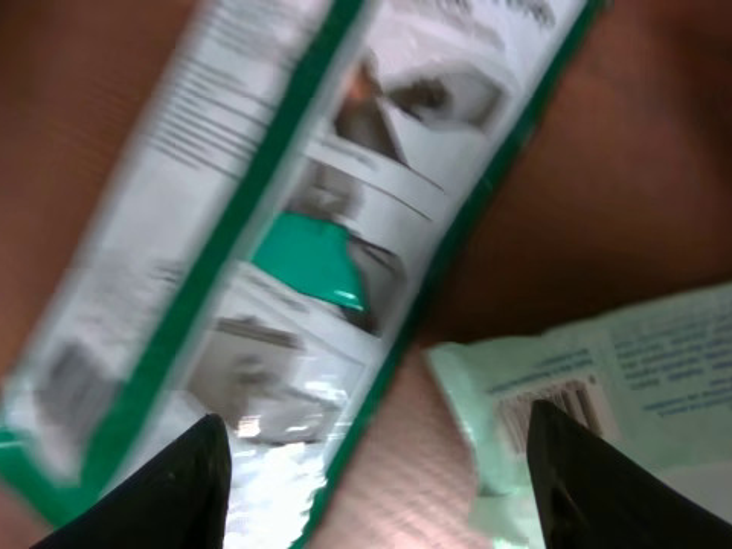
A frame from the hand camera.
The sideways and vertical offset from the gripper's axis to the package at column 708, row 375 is eight centimetres to the right and one centimetre up.
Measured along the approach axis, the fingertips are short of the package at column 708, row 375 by two centimetres.
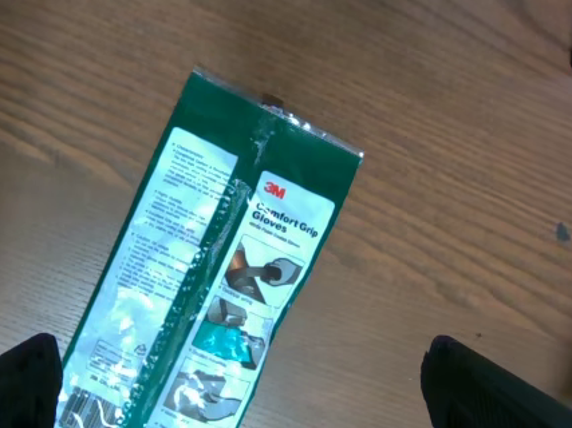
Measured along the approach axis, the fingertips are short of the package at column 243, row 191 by twenty-one centimetres.
